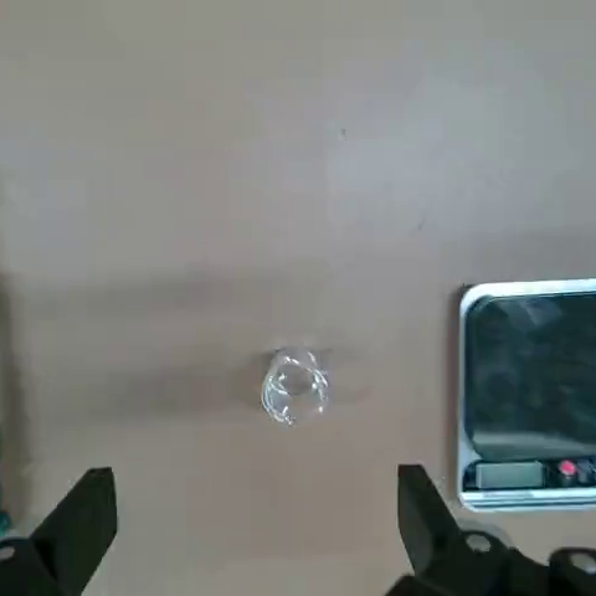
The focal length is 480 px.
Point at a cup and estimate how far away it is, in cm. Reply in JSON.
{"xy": [294, 386], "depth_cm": 41.9}
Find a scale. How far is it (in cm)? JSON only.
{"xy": [549, 391], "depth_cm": 39.2}
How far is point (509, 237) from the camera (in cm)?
40.0
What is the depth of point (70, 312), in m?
0.414
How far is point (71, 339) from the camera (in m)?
0.418
